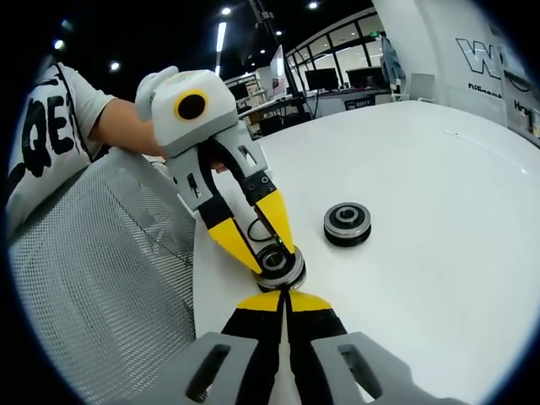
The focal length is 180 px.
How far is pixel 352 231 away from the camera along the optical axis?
5.37 inches

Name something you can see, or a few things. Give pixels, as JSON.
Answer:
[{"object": "point", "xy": [287, 300]}]

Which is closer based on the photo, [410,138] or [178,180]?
[178,180]

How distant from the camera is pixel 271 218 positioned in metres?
0.14

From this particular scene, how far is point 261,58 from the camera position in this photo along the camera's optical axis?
3.51 meters

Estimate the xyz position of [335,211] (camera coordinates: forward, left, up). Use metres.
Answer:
(0.161, -0.053, -0.004)

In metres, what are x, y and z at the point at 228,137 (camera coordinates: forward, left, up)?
(0.134, 0.041, 0.057)

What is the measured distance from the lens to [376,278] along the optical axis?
112 millimetres

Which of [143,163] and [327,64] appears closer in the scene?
[143,163]

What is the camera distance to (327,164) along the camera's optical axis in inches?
11.19

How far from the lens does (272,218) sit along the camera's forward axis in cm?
13.6

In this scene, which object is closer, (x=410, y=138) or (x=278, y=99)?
(x=410, y=138)

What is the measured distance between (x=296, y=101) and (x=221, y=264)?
0.78 m

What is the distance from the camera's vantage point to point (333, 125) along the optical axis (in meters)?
0.49

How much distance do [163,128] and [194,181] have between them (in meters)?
0.05

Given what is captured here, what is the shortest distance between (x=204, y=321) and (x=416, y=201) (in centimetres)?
24.2

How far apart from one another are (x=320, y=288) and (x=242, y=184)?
101 mm

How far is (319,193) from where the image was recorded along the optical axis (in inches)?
8.83
